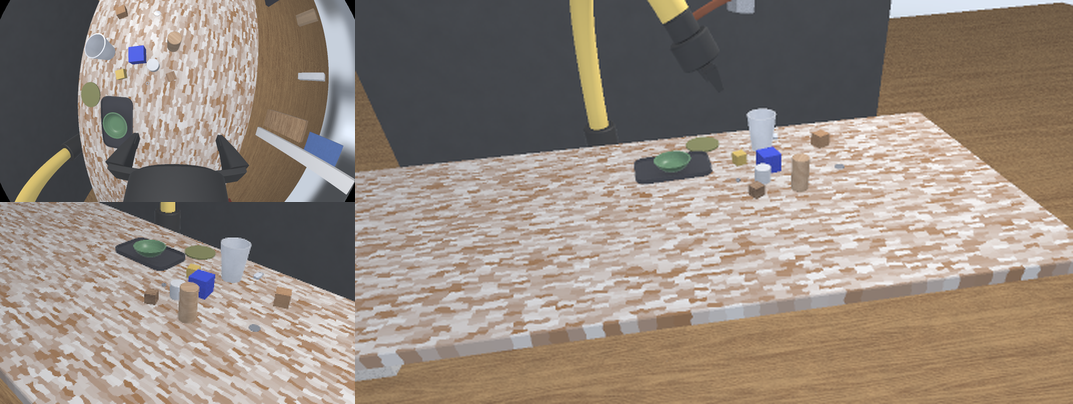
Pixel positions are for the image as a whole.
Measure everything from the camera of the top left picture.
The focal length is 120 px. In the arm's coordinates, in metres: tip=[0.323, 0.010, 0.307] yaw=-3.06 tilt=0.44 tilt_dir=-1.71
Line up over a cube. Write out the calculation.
Cube: at (171, 76)
Going straight down, the gripper lands at: (170, 102)
Gap right in the image ~ 0.000 m
Gap up in the image ~ 0.078 m
Image right, in the arm's axes = (cos(yaw), sin(yaw)) = (cos(-3.06), sin(-3.06)) = (-0.997, -0.082)
Image up, in the arm's axes = (-sin(yaw), cos(yaw)) = (0.082, -0.997)
Move = gap right * image right + gap up * image up = 0.000 * (-0.997, -0.082) + 0.078 * (0.082, -0.997) = (0.006, -0.078) m
Goal = tip + move = (0.323, 0.010) + (0.006, -0.078) = (0.329, -0.068) m
Distance to move = sqrt(0.006**2 + (-0.078)**2) = 0.078 m
Lined up to begin with (within 0.02 m)? 0.078 >= 0.02, so no
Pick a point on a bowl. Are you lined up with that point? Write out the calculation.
Bowl: at (114, 125)
Going straight down, the gripper lands at: (170, 102)
Gap right in the image ~ -0.186 m
Gap up in the image ~ -0.078 m
Image right, in the arm's axes = (cos(yaw), sin(yaw)) = (cos(-3.06), sin(-3.06)) = (-0.997, -0.082)
Image up, in the arm's axes = (-sin(yaw), cos(yaw)) = (0.082, -0.997)
Move = gap right * image right + gap up * image up = -0.186 * (-0.997, -0.082) + (-0.078) * (0.082, -0.997) = (0.179, 0.093) m
Goal = tip + move = (0.323, 0.010) + (0.179, 0.093) = (0.502, 0.103) m
Distance to move = sqrt(0.179**2 + 0.093**2) = 0.202 m
Lined up (within 0.02 m)? 0.202 >= 0.02, so no
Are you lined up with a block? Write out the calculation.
Block: at (121, 74)
Going straight down, the gripper lands at: (170, 102)
Gap right in the image ~ -0.148 m
Gap up in the image ~ 0.085 m
Image right, in the arm's axes = (cos(yaw), sin(yaw)) = (cos(-3.06), sin(-3.06)) = (-0.997, -0.082)
Image up, in the arm's axes = (-sin(yaw), cos(yaw)) = (0.082, -0.997)
Move = gap right * image right + gap up * image up = -0.148 * (-0.997, -0.082) + 0.085 * (0.082, -0.997) = (0.155, -0.073) m
Goal = tip + move = (0.323, 0.010) + (0.155, -0.073) = (0.478, -0.063) m
Distance to move = sqrt(0.155**2 + (-0.073)**2) = 0.171 m
Lined up (within 0.02 m)? 0.171 >= 0.02, so no
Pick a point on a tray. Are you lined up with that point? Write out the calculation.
Tray: at (121, 108)
Going straight down, the gripper lands at: (170, 102)
Gap right in the image ~ -0.159 m
Gap up in the image ~ -0.021 m
Image right, in the arm's axes = (cos(yaw), sin(yaw)) = (cos(-3.06), sin(-3.06)) = (-0.997, -0.082)
Image up, in the arm's axes = (-sin(yaw), cos(yaw)) = (0.082, -0.997)
Move = gap right * image right + gap up * image up = -0.159 * (-0.997, -0.082) + (-0.021) * (0.082, -0.997) = (0.157, 0.034) m
Goal = tip + move = (0.323, 0.010) + (0.157, 0.034) = (0.480, 0.044) m
Distance to move = sqrt(0.157**2 + 0.034**2) = 0.161 m
Lined up (within 0.02 m)? 0.161 >= 0.02, so no
